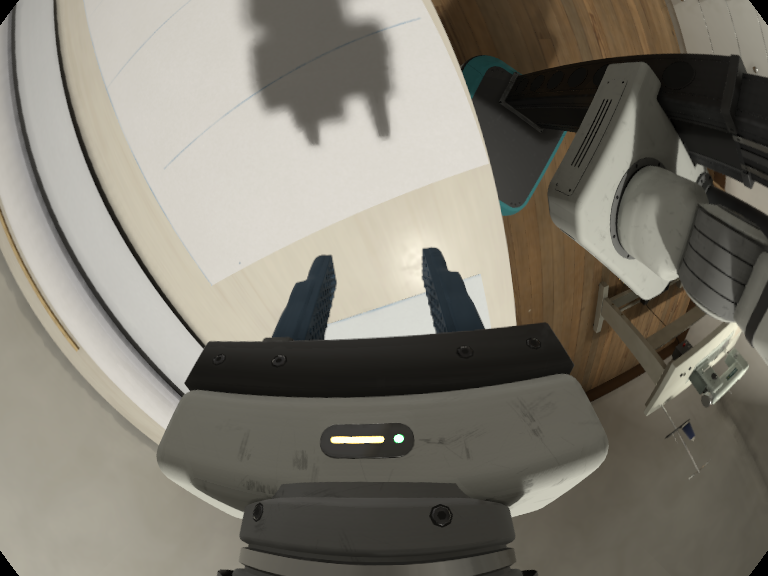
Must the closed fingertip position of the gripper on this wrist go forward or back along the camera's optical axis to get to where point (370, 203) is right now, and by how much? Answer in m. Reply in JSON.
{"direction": "forward", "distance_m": 0.108}

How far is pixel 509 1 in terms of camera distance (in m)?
0.63

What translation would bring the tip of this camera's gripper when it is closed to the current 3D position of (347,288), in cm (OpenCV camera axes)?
(-3.9, 1.4, 16.2)

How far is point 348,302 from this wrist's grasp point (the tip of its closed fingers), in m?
0.18

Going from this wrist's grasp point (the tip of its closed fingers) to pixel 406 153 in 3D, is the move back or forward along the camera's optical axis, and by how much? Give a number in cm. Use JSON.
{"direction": "forward", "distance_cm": 8.1}

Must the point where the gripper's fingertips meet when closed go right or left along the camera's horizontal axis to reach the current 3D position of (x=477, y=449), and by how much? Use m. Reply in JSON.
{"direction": "right", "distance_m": 0.022}

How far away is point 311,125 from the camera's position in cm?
22.7

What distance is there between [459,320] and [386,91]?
0.729 feet

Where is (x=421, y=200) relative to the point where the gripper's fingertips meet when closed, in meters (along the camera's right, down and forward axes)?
(0.041, -0.075, 0.107)

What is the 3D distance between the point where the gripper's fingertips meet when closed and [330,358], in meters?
0.10

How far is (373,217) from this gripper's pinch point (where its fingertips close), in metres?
0.13

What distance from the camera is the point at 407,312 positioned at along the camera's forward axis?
1.132ft

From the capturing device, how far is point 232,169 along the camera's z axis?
243 millimetres

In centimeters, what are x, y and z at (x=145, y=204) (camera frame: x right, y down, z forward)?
(-30.0, -10.5, 25.1)

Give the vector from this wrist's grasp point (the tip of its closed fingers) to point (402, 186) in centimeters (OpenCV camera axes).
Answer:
(2.2, -8.7, 9.9)

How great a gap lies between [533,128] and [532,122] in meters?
0.03

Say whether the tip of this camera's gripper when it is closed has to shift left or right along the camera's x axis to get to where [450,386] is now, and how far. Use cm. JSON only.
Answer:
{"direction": "right", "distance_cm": 1.9}

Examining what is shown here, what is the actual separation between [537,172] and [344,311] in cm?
85.5

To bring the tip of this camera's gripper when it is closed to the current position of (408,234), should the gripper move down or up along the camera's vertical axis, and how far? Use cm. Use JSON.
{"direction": "up", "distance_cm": 4.3}

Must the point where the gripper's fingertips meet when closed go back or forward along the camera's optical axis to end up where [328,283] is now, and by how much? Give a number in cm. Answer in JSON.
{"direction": "back", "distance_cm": 2.0}
